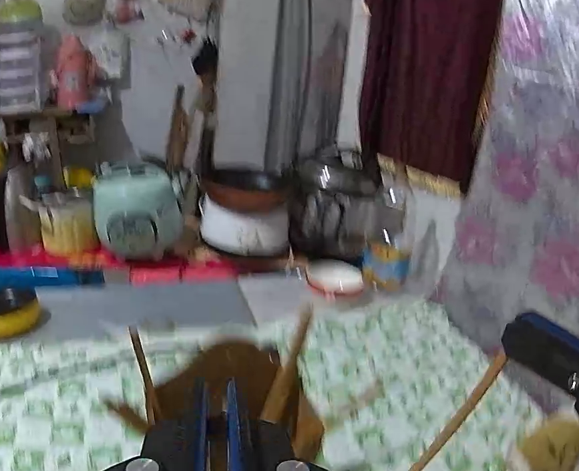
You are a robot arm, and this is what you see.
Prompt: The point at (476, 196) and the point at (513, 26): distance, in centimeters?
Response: 35.8 cm

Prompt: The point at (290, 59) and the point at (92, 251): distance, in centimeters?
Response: 174.2 cm

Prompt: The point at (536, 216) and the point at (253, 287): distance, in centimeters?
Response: 60.5 cm

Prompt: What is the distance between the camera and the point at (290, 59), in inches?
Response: 88.1 in

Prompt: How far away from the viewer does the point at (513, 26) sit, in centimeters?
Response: 63.2 cm

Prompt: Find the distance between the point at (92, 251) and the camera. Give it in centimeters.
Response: 95.1 cm

